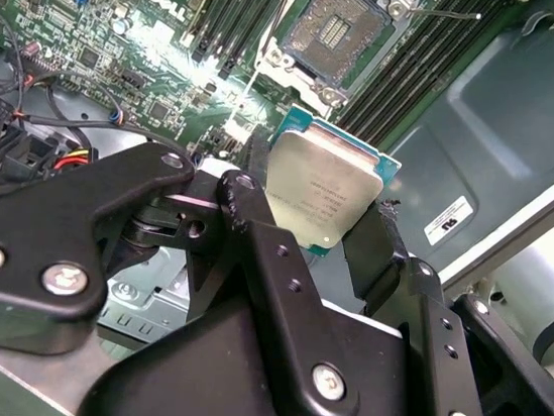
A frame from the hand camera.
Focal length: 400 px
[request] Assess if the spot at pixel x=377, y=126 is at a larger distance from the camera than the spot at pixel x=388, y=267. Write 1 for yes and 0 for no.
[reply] 1
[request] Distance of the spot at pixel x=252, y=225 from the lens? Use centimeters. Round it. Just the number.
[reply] 9
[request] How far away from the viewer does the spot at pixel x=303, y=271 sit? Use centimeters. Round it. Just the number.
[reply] 8
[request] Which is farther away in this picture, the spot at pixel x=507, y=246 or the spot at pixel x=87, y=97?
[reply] spot at pixel x=87, y=97
